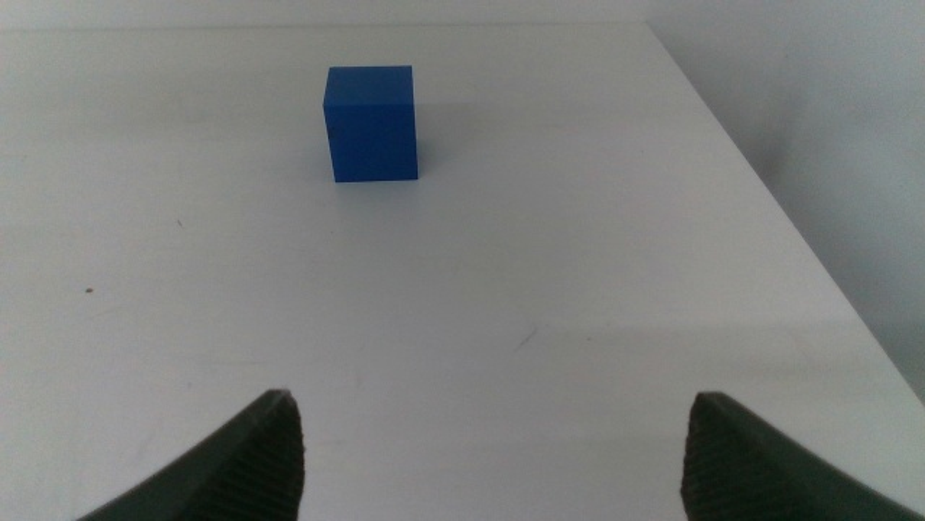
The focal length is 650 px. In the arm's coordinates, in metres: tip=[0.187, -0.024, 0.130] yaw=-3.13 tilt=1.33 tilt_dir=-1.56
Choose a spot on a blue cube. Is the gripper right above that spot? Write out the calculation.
Blue cube: pixel (373, 123)
Going straight down, the gripper lands: below the picture
Error right in the picture ≈ -0.058 m
Error up in the picture ≈ 0.271 m
Picture right, in the arm's axes = (cos(yaw), sin(yaw)) = (cos(-3.13), sin(-3.13)) = (-1.000, -0.012)
Picture up, in the arm's axes = (-sin(yaw), cos(yaw)) = (0.012, -1.000)
Move = error right × picture right + error up × picture up = -0.058 × (-1.000, -0.012) + 0.271 × (0.012, -1.000) = (0.061, -0.270) m
Goal = tip + move = (0.187, -0.024) + (0.061, -0.270) = (0.248, -0.294) m
Length of the move = √(0.061² + (-0.270)²) = 0.277 m
Lined up (within 0.02 m)? 0.277 ≥ 0.02, so no
